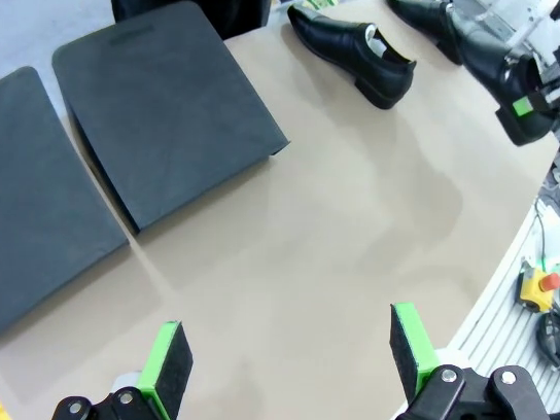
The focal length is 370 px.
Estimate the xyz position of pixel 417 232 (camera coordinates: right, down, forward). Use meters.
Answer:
(0.207, 0.033, 0.536)

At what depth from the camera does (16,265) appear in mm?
310

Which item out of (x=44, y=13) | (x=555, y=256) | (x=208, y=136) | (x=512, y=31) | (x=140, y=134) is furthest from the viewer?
(x=512, y=31)

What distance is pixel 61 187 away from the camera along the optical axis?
34.5cm

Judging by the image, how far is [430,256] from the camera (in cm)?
52.3

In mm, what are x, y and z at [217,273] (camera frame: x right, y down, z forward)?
(-75, 76, 438)

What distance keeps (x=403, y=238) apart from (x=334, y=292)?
0.465 ft

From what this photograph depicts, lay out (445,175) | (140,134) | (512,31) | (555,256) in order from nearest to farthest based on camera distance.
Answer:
(140,134)
(445,175)
(555,256)
(512,31)

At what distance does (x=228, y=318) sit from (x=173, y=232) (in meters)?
0.124

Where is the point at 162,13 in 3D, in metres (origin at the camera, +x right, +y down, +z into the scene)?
(-0.157, -0.260, 0.432)

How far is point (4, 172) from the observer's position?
32.0 centimetres

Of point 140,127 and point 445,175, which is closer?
point 140,127

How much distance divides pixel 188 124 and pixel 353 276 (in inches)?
11.15

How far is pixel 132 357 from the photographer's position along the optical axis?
372 millimetres

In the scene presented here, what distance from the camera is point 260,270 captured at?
1.486 feet

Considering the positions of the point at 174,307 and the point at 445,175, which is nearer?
the point at 174,307

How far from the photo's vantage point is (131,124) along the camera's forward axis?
391 mm

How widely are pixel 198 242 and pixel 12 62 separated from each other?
1.847 metres

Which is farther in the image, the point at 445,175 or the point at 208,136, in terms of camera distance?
the point at 445,175

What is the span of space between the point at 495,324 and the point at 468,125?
41.9 cm

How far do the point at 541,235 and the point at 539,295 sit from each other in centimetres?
20.2

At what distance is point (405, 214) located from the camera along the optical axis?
54.3cm

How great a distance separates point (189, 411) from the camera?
14.31 inches
